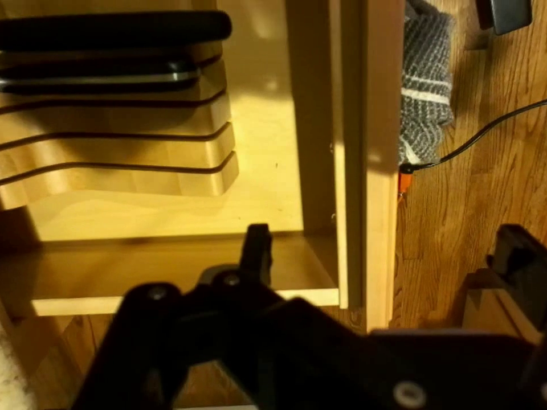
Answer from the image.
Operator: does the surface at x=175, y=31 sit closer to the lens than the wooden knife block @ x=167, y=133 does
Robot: yes
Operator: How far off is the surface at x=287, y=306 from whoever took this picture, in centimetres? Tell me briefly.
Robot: The surface at x=287, y=306 lies at roughly 10cm from the camera.
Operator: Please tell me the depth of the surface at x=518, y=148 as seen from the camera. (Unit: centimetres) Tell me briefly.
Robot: In camera coordinates, the surface at x=518, y=148 has a depth of 107cm.
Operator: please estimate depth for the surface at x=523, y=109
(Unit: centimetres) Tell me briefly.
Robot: From where the picture was taken, the surface at x=523, y=109 is about 101cm away.
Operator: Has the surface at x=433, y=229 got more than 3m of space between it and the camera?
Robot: no
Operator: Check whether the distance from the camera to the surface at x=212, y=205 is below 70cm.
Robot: yes
